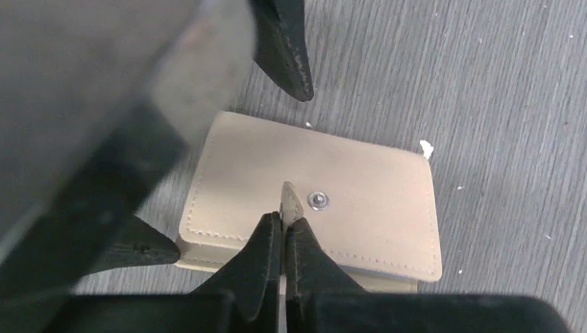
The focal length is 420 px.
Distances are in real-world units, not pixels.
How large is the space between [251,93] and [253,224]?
80mm

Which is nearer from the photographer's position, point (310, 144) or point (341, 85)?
point (310, 144)

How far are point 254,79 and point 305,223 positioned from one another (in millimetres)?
104

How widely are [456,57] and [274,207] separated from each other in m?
0.13

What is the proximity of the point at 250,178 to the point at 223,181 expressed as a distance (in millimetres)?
11

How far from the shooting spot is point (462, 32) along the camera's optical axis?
0.710ft

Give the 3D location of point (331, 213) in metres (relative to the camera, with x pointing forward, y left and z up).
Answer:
(0.167, -0.015, -0.019)

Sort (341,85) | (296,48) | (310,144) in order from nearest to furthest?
(296,48)
(310,144)
(341,85)

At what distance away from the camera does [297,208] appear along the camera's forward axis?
5.89 inches

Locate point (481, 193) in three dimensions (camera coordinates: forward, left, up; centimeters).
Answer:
(21.9, -10.0, -1.5)

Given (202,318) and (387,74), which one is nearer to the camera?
(202,318)

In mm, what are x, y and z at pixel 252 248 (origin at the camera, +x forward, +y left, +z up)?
(108, 11, -21)

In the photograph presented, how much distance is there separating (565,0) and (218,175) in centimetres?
20.1

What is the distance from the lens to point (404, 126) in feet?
0.71

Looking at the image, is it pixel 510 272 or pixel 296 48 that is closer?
pixel 296 48

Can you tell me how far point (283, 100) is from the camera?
0.701 feet

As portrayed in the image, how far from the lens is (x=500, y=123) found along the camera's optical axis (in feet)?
0.72

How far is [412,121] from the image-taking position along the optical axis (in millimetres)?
217

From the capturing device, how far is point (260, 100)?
0.698 feet

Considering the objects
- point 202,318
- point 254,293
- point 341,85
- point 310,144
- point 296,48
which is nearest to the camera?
point 202,318

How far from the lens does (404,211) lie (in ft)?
0.58

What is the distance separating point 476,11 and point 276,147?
130 mm

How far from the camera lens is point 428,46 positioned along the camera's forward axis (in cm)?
21.6
